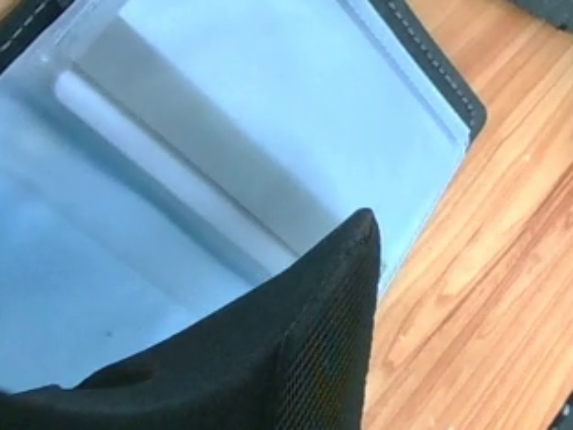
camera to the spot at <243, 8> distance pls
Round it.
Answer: 16 centimetres.
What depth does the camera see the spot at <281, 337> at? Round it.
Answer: 9 centimetres.
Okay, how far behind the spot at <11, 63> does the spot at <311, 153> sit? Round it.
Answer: 3 centimetres.
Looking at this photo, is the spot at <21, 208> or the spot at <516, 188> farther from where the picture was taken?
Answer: The spot at <516, 188>.
